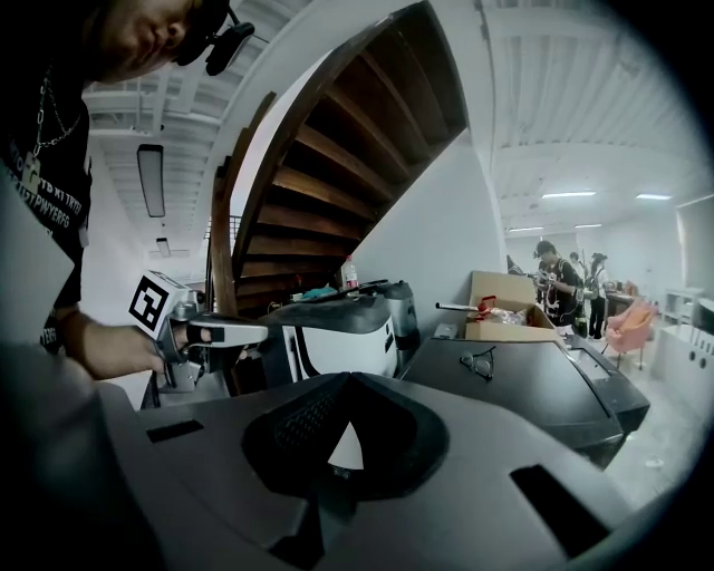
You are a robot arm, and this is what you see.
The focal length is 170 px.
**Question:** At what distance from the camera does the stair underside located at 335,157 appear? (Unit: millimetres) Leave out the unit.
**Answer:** 911

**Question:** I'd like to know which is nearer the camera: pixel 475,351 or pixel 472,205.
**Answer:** pixel 475,351

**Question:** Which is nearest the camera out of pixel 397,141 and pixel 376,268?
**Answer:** pixel 397,141

